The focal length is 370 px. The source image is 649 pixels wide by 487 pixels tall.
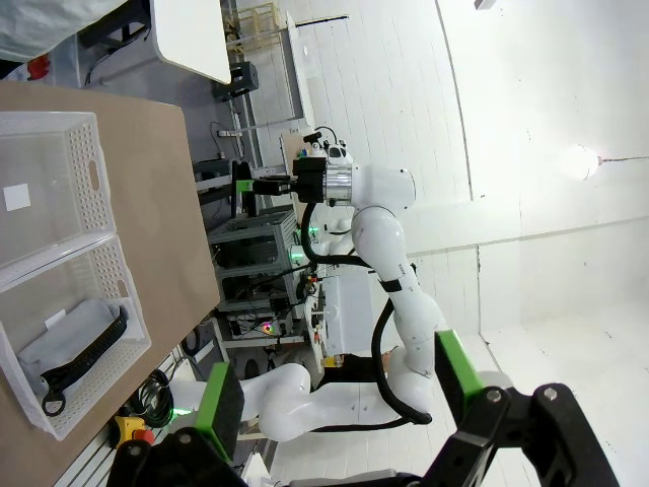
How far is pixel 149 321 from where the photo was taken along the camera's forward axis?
725mm

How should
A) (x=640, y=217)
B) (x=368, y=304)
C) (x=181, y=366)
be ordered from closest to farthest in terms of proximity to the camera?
(x=181, y=366), (x=368, y=304), (x=640, y=217)

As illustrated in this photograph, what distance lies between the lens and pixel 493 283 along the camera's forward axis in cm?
430.1

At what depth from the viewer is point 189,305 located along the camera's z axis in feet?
2.958

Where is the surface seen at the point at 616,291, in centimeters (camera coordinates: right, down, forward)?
(408.9, 59.6, 400.1)

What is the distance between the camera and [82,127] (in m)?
0.503

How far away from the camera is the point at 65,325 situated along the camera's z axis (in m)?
0.469

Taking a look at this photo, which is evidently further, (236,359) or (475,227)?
(475,227)

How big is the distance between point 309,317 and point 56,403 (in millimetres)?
2246

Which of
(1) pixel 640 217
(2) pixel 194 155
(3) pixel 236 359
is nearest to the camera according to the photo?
(2) pixel 194 155

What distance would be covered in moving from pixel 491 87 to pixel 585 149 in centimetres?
161.8

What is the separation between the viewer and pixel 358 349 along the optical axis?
8.377ft

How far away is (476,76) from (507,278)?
249.5cm

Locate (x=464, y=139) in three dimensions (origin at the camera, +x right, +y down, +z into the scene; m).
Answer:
(1.615, -1.268, 3.927)

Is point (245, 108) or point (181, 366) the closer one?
point (181, 366)

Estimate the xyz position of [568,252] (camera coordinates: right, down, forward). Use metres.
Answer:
(3.126, 0.036, 4.022)

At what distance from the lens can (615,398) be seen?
8.538 ft

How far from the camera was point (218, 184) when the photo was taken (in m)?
2.357

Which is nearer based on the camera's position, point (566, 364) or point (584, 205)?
point (566, 364)

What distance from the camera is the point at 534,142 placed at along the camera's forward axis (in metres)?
3.773

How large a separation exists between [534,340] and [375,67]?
382.2 cm

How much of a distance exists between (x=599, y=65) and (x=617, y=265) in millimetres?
2684

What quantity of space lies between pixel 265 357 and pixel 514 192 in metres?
3.376
